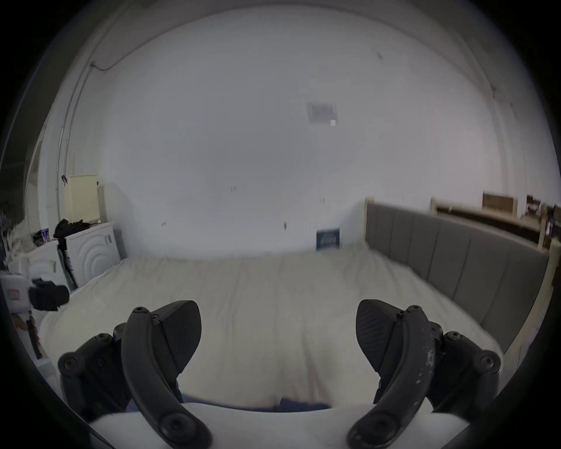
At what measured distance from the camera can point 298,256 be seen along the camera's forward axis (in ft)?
3.413

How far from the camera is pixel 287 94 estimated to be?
976 mm

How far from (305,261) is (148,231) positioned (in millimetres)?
1316

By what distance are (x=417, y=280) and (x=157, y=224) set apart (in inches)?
67.89

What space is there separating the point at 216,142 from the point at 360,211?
117.9cm

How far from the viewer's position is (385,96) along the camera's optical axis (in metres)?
0.960

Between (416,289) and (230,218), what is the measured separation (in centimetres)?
115.5

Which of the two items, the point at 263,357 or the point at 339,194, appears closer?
the point at 263,357

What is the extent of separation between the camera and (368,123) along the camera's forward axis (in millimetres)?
1027

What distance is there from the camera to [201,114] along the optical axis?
0.982 meters

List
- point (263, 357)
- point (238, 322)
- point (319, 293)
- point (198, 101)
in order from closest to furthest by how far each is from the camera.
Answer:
point (263, 357)
point (238, 322)
point (319, 293)
point (198, 101)

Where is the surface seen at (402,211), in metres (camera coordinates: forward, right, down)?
(0.686, 0.608, -0.068)

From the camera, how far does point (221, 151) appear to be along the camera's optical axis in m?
1.055

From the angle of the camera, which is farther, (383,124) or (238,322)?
(383,124)

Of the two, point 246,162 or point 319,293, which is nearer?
point 319,293

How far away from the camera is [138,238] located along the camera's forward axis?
115.6 cm

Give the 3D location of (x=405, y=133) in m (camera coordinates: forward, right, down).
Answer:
(1.035, 1.091, -0.801)

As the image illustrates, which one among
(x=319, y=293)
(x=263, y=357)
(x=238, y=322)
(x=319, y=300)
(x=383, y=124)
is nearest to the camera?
(x=263, y=357)

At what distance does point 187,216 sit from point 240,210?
42.9cm

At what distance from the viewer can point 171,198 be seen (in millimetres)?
1104

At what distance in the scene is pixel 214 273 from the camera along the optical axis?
0.871 meters

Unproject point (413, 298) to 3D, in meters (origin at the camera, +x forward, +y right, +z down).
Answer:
(0.448, 0.493, 0.272)

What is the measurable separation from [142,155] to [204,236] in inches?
36.83
